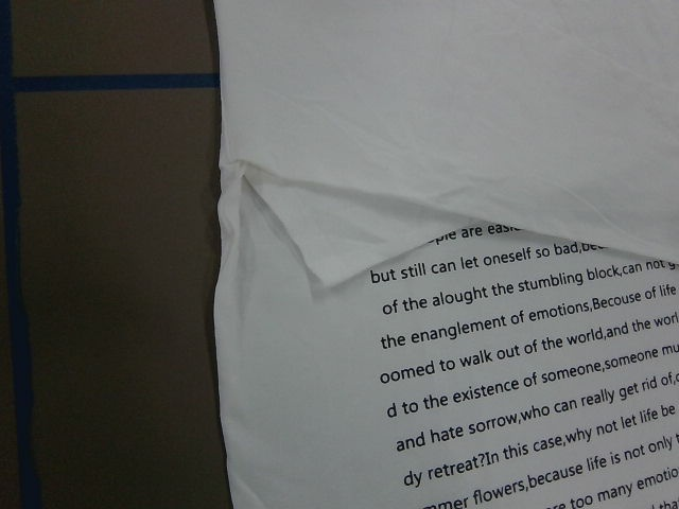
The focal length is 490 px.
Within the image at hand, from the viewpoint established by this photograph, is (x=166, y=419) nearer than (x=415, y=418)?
Yes

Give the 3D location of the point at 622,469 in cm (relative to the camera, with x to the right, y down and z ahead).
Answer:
(20.7, 15.5, 36.0)

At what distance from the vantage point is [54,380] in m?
0.284

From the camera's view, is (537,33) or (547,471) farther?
(537,33)

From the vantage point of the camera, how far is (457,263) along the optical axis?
1.158ft

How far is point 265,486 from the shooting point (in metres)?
0.299

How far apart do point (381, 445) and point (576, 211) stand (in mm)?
231

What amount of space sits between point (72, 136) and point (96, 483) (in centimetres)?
20.8

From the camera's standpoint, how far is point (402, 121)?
0.360m

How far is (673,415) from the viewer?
37.8 cm

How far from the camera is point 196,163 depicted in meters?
0.322

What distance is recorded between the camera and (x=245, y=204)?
0.322 meters

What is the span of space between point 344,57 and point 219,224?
15.3cm

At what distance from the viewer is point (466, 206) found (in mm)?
361

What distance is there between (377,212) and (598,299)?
18.6cm

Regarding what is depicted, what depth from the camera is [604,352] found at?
37.0 centimetres

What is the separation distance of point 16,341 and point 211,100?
0.190 meters

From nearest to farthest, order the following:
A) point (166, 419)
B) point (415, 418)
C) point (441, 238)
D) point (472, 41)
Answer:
point (166, 419)
point (415, 418)
point (441, 238)
point (472, 41)

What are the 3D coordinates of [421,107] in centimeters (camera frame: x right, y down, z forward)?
(6.0, -11.1, 36.5)

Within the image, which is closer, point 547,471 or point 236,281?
point 236,281

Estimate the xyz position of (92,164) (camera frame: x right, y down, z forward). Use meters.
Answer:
(-0.154, -0.058, 0.307)

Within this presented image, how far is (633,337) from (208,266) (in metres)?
0.321

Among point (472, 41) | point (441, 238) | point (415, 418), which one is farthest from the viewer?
point (472, 41)
